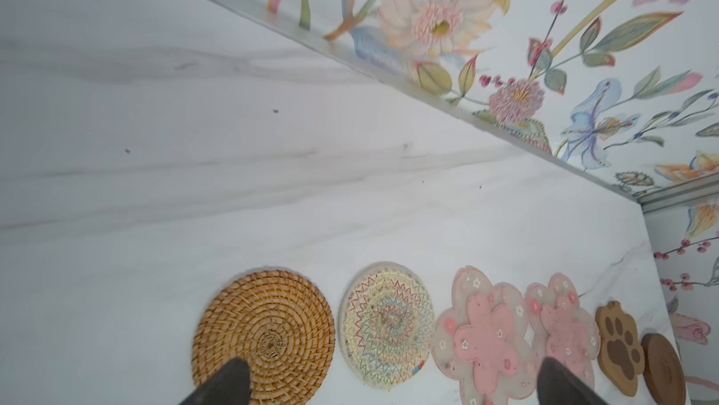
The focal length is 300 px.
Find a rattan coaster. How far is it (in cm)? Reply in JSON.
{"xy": [266, 322], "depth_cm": 24.6}
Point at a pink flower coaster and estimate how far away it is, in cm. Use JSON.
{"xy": [482, 351], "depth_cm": 34.2}
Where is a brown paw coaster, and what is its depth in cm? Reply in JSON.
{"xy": [621, 355], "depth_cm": 45.7}
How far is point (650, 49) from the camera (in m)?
0.393
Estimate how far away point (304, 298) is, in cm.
26.6
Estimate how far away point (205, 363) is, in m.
0.220
